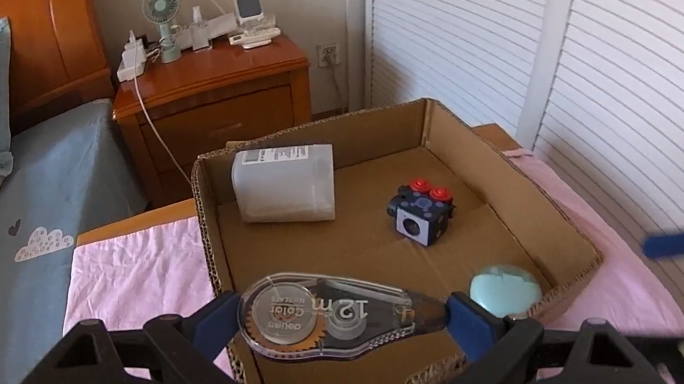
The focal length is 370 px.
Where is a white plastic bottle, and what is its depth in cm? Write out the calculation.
Location: (284, 189)
Edges: (232, 186), (333, 182)
Span in the image = √((333 - 232)² + (186 - 182)²) = 101 px
Real span ≈ 8.3 cm
Distance from the camera = focal length × real span / span in the image = 370 × 8.3 / 101 = 30.4 cm
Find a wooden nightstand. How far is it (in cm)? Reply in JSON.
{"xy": [212, 97], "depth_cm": 75.8}
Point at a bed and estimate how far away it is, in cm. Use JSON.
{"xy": [45, 185], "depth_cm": 53.1}
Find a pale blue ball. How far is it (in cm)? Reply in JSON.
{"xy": [506, 291], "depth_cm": 24.3}
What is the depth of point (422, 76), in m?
0.980
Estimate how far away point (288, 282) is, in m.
0.142
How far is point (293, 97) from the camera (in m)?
0.860
